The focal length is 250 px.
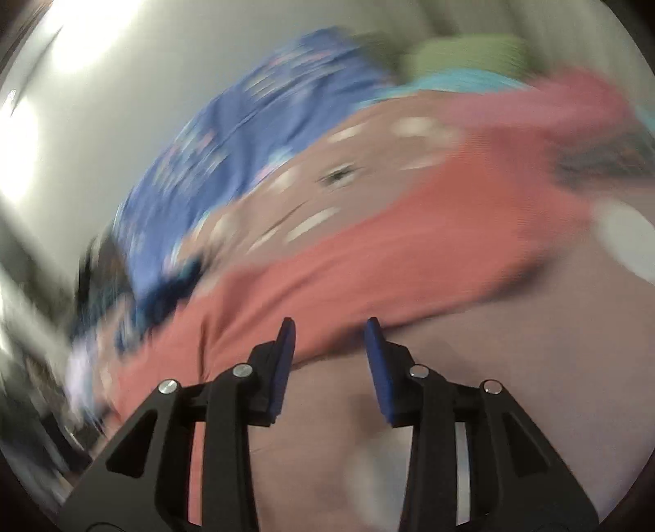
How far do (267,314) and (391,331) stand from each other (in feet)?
0.430

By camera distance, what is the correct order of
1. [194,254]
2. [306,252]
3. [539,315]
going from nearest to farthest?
[539,315]
[306,252]
[194,254]

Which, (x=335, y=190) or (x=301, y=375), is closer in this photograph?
(x=301, y=375)

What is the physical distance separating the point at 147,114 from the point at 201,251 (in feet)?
3.104

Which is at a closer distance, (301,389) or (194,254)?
(301,389)

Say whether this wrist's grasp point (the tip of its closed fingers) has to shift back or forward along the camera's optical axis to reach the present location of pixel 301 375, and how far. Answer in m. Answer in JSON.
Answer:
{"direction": "forward", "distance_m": 0.041}

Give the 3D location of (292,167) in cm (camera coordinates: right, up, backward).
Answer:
(-9.6, 23.9, -62.4)

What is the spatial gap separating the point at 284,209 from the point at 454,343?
488 mm

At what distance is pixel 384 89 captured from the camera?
80.0 centimetres

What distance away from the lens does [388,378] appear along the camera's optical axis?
0.076 m

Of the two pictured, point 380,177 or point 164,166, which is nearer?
point 380,177

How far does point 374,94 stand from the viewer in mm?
807

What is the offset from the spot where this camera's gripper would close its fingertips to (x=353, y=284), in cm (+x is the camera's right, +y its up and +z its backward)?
(1.7, 1.7, -5.9)

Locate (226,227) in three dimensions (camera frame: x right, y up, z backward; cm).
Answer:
(-26.5, 8.2, -61.6)

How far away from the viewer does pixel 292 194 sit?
0.559 metres

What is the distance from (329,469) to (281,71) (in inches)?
47.40

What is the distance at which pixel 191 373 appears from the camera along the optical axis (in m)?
0.256

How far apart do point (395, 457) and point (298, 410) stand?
0.077m

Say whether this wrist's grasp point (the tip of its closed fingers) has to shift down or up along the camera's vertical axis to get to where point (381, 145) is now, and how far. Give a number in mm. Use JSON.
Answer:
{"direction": "up", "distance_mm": 273}

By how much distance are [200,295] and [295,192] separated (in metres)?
0.316

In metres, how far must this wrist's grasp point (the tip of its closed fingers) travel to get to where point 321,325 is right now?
0.051

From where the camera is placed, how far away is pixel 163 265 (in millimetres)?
967

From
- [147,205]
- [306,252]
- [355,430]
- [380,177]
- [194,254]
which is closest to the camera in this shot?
[355,430]

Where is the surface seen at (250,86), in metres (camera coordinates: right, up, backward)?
(-0.337, 0.744, -0.862)

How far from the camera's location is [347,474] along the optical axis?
0.343 ft

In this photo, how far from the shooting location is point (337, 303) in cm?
18.6

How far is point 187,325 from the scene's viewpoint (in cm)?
33.0
